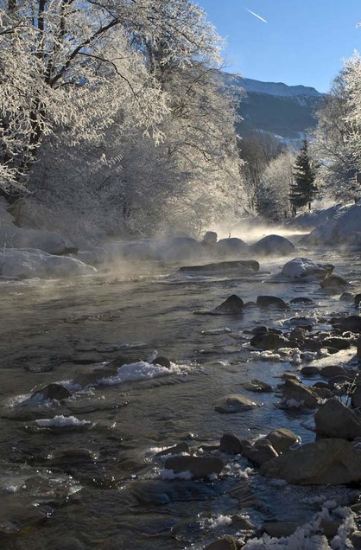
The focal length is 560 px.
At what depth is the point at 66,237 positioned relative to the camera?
15.4 meters

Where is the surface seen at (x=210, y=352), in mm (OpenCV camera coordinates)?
(301, 777, 5702)

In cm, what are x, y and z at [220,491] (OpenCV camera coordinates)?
(20, 108, 285)

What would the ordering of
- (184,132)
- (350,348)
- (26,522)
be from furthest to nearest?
(184,132) → (350,348) → (26,522)

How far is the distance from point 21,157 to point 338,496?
13524mm

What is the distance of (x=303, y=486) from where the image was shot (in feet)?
9.43

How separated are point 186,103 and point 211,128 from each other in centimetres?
142

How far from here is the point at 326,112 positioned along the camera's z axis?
42.5 metres

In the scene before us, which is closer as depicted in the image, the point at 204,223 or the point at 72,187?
the point at 72,187

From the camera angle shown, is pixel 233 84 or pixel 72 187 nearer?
pixel 72 187

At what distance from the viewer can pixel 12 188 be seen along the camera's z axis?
47.8 feet

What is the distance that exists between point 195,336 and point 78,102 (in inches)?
281

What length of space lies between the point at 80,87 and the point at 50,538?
12.3 m

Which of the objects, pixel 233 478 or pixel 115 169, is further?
pixel 115 169

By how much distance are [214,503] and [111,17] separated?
13.3 meters

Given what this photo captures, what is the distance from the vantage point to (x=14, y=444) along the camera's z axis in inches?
136

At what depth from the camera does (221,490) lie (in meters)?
2.86

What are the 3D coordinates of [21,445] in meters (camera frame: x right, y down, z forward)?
(-0.96, 1.02, 3.43)

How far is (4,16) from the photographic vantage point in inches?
363

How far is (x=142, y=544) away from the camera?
2410mm

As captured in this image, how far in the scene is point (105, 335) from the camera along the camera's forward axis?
6.60 m

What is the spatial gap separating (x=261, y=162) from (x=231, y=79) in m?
47.3

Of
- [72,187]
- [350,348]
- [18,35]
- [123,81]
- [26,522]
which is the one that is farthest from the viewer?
[72,187]
